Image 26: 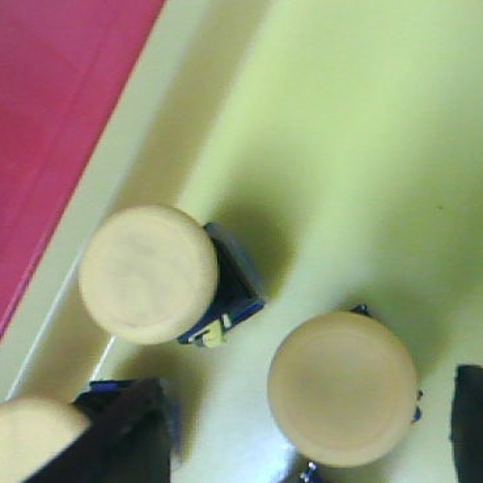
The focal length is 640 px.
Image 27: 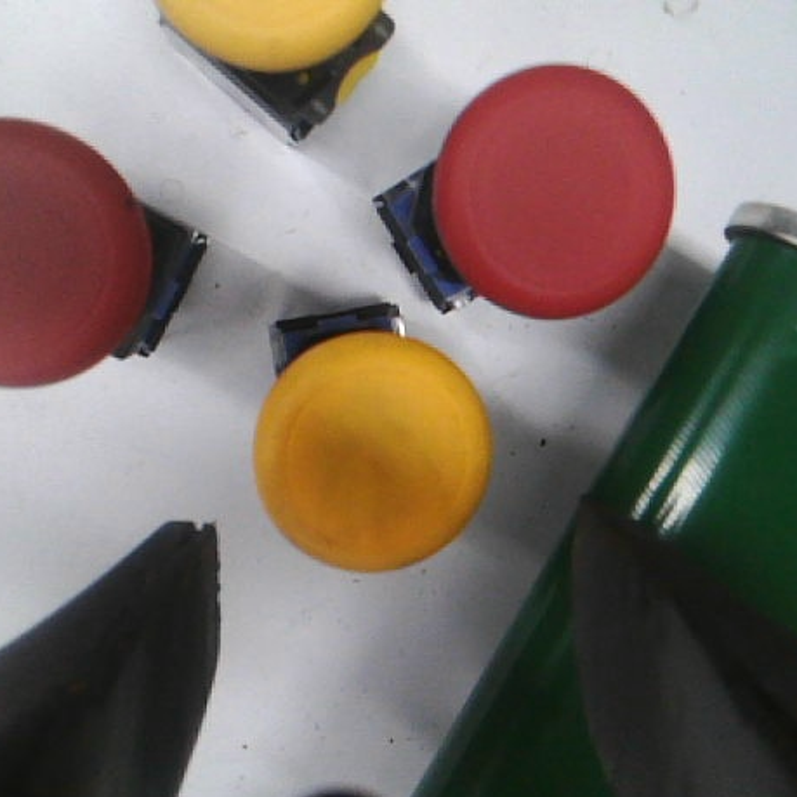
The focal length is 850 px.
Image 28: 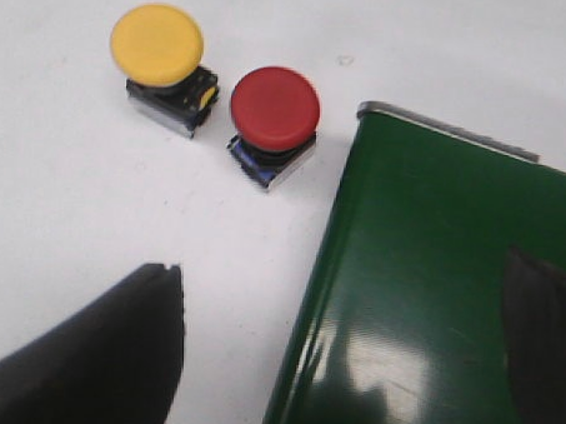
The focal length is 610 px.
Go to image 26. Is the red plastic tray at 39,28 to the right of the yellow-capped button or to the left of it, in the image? left
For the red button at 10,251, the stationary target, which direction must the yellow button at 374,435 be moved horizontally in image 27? left
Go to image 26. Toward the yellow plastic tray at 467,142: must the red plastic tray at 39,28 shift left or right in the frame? right
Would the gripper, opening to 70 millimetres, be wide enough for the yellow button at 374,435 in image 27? Yes.
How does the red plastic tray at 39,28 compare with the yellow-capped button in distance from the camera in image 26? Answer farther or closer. farther
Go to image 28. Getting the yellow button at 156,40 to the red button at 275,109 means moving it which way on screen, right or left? right
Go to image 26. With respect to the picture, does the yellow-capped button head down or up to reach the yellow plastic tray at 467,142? up
